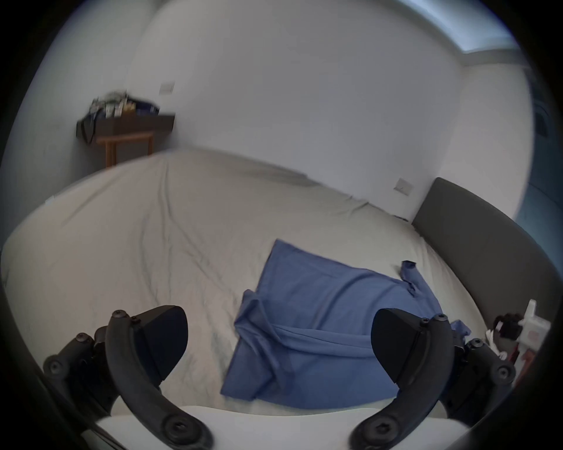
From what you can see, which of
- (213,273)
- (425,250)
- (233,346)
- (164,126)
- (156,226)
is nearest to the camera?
(233,346)

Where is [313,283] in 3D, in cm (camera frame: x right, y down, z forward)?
(7.2, 13.3, 36.5)

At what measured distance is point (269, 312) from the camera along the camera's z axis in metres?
0.274

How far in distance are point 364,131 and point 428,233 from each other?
914 millimetres

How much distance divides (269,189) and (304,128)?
612 mm

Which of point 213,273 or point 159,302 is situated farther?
point 213,273

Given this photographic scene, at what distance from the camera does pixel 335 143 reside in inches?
41.58

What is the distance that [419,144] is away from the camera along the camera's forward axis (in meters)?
0.919

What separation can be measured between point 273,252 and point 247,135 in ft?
3.390

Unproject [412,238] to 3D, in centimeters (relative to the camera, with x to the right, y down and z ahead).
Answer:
(90.0, 8.8, 92.5)

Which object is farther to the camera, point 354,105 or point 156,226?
point 354,105

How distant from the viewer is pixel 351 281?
0.404 meters

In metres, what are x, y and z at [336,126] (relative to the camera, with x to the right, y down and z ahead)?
(0.382, -0.698, 0.991)

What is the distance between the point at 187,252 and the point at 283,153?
3.366 ft

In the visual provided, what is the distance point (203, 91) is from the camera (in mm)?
933

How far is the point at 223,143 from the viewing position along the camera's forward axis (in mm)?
1147

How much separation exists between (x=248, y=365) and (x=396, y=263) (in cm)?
64.1

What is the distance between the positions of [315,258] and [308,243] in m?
0.067

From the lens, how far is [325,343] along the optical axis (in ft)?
0.797

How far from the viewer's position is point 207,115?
1.036 meters

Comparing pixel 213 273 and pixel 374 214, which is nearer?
pixel 213 273

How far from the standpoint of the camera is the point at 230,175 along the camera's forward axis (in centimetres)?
79.7

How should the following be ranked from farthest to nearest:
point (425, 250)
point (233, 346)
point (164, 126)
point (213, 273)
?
point (164, 126), point (425, 250), point (213, 273), point (233, 346)
